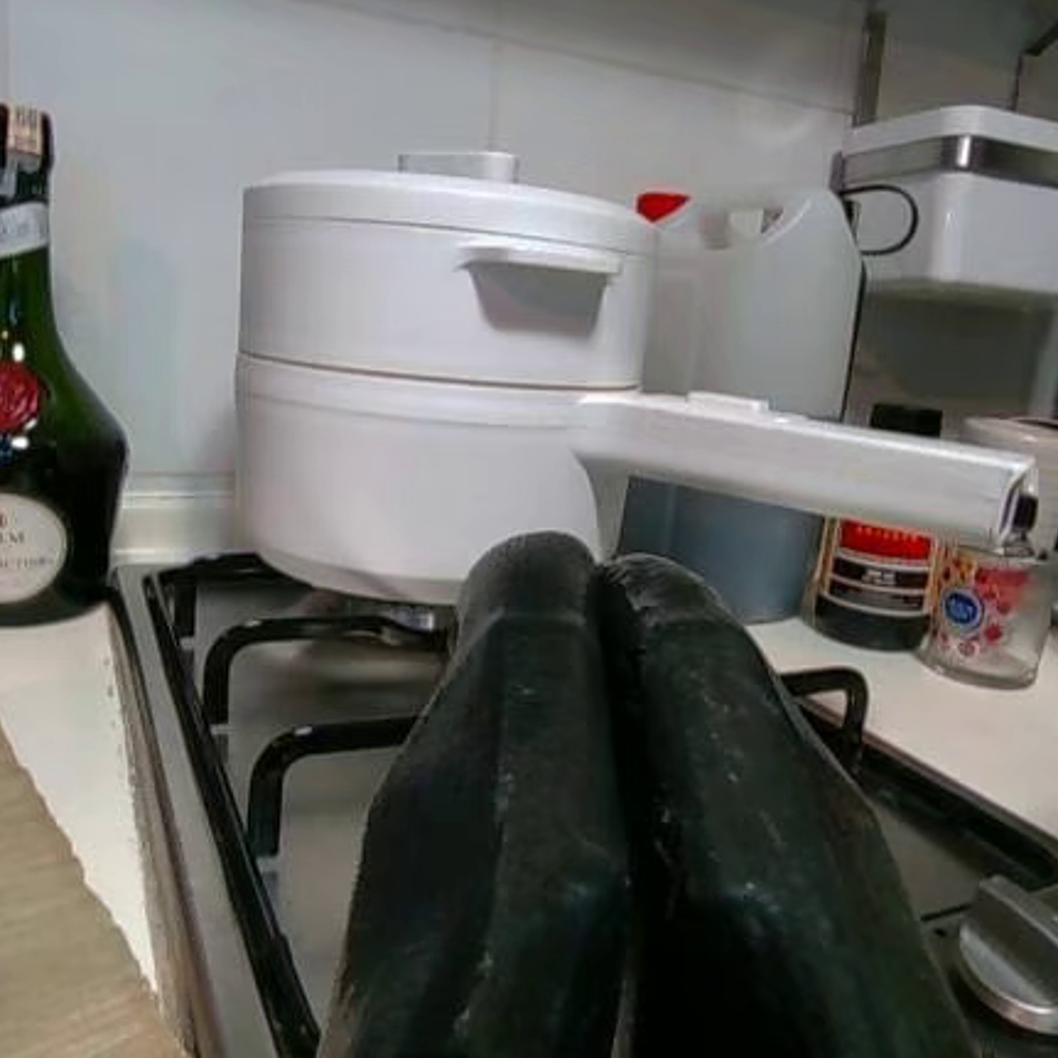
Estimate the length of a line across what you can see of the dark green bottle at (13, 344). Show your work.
Physical size: about 23.1 cm
Endpoints: (13, 104), (13, 624)
Apparent size = 624 - 104 = 520 px
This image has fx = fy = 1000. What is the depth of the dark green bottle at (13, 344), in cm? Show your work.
Distance from the camera = focal length * physical size / apparent size = 1000 * 23.1 / 520 = 44.4 cm
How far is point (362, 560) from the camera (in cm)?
38.5
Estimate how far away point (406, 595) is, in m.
0.389
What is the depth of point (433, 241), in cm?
36.8
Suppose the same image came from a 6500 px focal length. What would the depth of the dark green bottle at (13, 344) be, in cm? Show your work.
Distance from the camera = focal length * physical size / apparent size = 6500 * 23.1 / 520 = 288.8 cm
